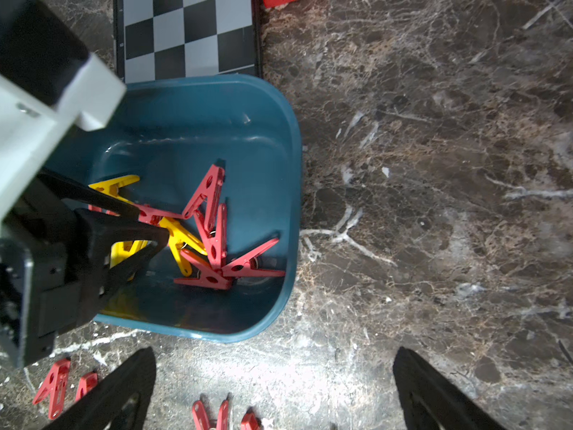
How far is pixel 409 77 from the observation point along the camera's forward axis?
0.678 feet

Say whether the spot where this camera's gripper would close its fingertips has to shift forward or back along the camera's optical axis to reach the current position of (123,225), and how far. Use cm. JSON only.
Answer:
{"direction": "forward", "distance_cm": 4.9}

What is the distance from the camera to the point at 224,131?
223 millimetres

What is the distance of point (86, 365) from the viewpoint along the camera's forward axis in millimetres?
245

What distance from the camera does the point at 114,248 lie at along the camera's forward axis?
8.95 inches

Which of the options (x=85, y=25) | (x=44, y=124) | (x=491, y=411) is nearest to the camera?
(x=44, y=124)

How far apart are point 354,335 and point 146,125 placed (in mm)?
256

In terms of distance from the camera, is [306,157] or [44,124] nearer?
[44,124]

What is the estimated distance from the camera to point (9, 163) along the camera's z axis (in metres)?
0.094

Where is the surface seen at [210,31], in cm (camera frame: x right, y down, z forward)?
(-6.7, -14.8, 21.0)

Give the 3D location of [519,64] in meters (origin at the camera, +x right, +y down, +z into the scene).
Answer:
(0.173, -0.105, 0.193)

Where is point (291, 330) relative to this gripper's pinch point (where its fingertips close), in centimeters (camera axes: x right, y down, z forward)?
(0.9, 4.1, 11.6)

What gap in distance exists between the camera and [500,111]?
0.193 meters

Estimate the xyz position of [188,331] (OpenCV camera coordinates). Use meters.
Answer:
(-0.066, 0.072, 0.155)

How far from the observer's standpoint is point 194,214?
0.220 meters

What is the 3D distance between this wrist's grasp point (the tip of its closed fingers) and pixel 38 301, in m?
0.108

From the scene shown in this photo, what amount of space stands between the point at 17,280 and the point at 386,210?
0.754ft

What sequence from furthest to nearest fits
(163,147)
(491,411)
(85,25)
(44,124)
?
(85,25) > (163,147) > (491,411) > (44,124)

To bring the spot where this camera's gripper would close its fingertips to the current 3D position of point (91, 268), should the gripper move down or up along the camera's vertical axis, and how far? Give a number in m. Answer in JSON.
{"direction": "up", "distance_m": 0.026}

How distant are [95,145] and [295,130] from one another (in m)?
0.224

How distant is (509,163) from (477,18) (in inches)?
4.30

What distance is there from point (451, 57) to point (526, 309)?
0.184m

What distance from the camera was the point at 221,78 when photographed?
0.530ft

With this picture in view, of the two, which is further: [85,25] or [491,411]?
[85,25]

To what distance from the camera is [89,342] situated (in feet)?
0.806

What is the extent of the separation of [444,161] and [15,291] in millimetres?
276

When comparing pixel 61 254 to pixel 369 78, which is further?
pixel 369 78
